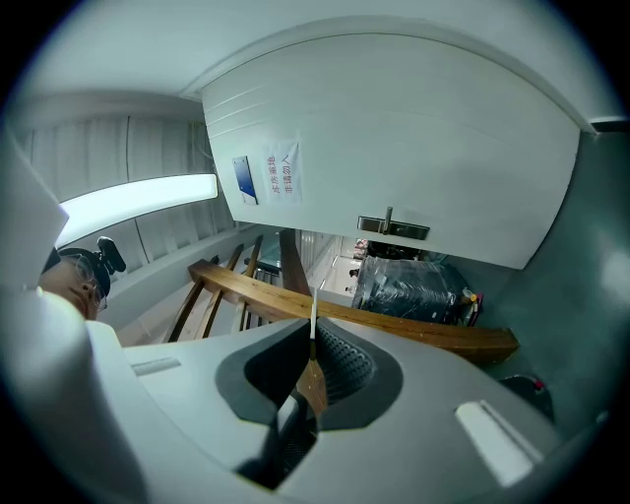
(1) What's the depth to the spot at (337,155)? (in m) Answer in JSON.
Solution: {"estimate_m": 0.538}
(2) Find the distance between the spot at (330,210) and the camera. (in m) Answer in JSON.
Solution: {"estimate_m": 0.705}
(3) What is the distance between the camera and the spot at (287,202)? (in m) Answer in JSON.
Solution: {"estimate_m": 0.758}
(4) Is it the spot at (443,265) or the spot at (267,236) that's closer to the camera? Answer in JSON.
Solution: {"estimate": "spot at (443,265)"}
(5) At what distance from the camera does the spot at (185,289) appear? (in m) Answer in JSON.
Solution: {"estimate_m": 1.051}
